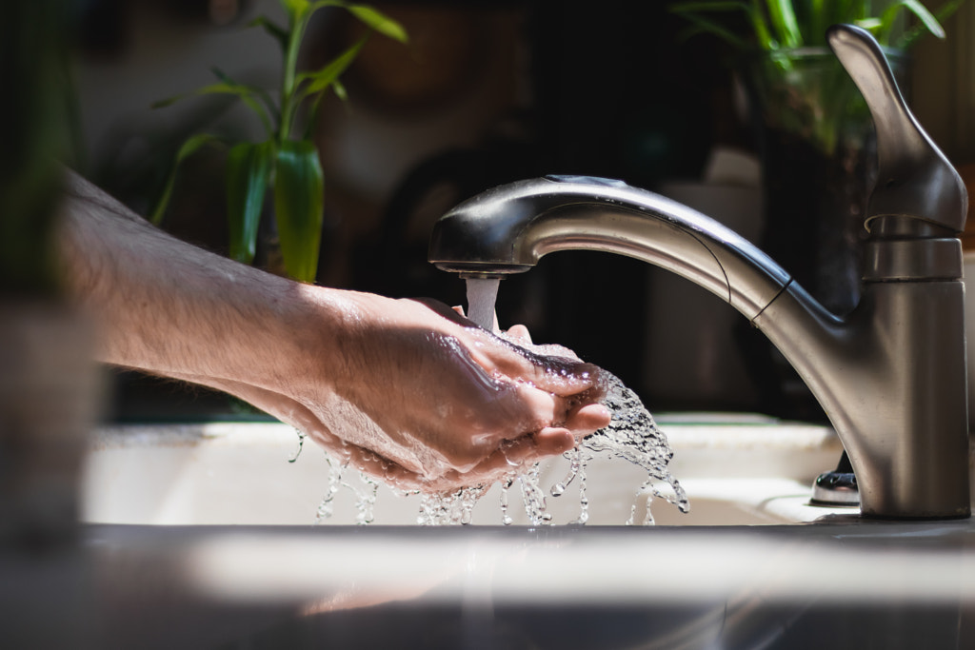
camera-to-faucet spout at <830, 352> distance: 24.8 inches
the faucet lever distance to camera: 24.6 inches
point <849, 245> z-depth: 36.3 inches
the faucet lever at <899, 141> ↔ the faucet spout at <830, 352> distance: 3.8 inches
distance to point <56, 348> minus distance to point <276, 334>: -12.5 inches
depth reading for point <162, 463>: 34.0 inches
